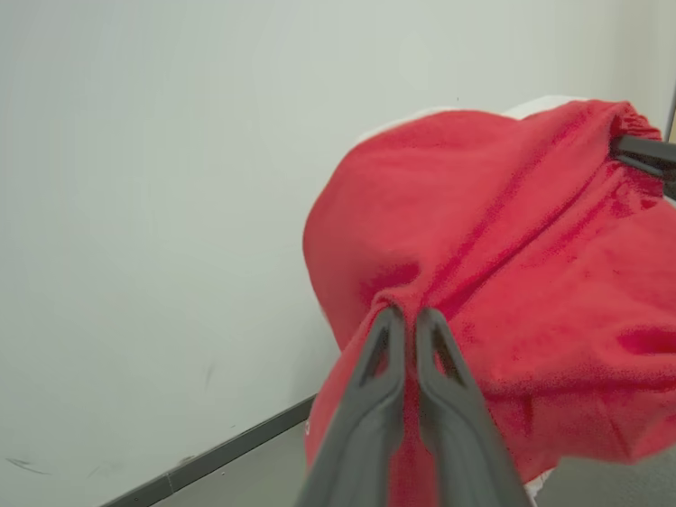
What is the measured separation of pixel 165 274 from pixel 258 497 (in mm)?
413

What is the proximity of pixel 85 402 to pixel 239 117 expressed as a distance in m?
0.484

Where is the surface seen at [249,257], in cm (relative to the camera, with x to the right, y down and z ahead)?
(-14.5, 0.9, 78.6)

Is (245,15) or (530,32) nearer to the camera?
(245,15)

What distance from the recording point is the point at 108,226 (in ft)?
2.159

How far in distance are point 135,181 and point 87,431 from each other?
1.265ft

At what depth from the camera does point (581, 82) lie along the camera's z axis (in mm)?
1211

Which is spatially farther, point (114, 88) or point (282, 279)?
point (282, 279)

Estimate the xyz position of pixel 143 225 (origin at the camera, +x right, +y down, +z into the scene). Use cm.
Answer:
(-27.2, -3.8, 68.3)

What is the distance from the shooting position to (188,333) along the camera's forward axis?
75.9cm

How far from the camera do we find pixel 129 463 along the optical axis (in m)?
0.757

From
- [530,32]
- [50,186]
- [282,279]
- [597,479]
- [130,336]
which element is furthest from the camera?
[530,32]

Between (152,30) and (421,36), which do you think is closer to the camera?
(152,30)

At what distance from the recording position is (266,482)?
795 millimetres

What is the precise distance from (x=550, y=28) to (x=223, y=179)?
2.976 ft

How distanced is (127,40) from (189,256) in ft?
0.980

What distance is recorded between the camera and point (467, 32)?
919mm

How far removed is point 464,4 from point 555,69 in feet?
1.288

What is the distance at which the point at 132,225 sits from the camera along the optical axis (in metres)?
0.675

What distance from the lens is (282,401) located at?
0.909 meters

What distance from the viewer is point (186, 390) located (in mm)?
783

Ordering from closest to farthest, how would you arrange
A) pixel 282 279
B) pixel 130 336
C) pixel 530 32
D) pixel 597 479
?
1. pixel 597 479
2. pixel 130 336
3. pixel 282 279
4. pixel 530 32

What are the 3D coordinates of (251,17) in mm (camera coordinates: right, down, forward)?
(-121, -342, 689)
